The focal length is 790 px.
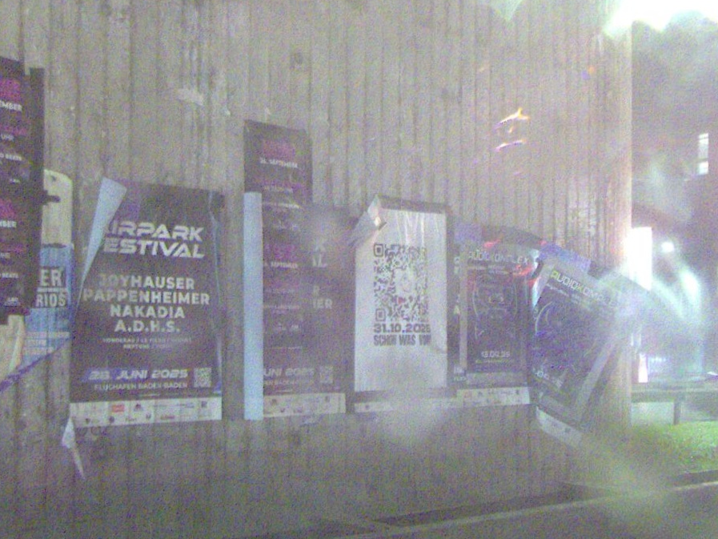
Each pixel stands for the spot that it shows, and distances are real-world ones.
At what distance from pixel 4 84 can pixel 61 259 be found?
0.57 meters

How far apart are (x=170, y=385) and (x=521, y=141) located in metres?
2.28

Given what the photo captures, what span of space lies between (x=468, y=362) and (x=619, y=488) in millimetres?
4076

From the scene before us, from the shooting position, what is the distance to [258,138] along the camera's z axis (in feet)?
10.2

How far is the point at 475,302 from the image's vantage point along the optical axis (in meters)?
3.90

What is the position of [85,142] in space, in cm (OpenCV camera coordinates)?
(-95, -42, 266)

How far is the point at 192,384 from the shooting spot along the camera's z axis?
2872 mm

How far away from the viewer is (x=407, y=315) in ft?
11.7

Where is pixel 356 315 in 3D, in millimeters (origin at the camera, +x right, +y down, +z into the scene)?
(-19, 195, 3419)

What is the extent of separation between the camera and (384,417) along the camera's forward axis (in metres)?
3.48

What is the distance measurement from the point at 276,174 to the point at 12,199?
3.54ft

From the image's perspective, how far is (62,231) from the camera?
2.59 metres

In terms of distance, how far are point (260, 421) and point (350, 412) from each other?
465mm

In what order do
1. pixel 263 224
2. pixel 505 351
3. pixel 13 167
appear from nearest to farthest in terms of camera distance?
1. pixel 13 167
2. pixel 263 224
3. pixel 505 351

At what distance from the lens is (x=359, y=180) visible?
349 centimetres

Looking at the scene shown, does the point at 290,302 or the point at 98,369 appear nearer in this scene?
the point at 98,369

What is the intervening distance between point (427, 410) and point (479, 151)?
1.23 m

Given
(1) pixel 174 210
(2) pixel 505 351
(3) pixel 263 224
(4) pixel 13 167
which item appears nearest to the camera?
(4) pixel 13 167

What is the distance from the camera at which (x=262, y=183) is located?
314 centimetres

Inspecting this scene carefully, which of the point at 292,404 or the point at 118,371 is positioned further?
the point at 292,404

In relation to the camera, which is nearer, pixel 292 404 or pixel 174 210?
pixel 174 210

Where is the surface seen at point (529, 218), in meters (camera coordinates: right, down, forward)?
(0.84, -0.24, 4.20)

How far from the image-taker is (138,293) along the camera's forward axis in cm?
277
